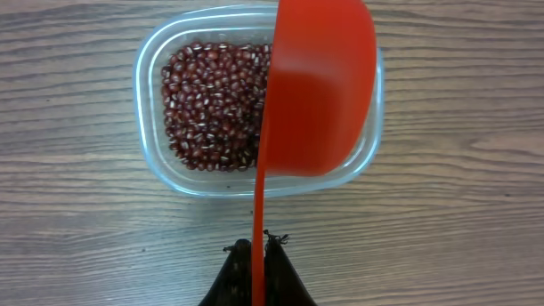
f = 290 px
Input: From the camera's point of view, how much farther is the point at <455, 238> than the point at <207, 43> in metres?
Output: 0.12 meters.
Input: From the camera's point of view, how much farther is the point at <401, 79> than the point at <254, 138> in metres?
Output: 0.05 meters.
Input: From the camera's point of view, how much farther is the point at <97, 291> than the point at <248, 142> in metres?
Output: 0.05 meters.
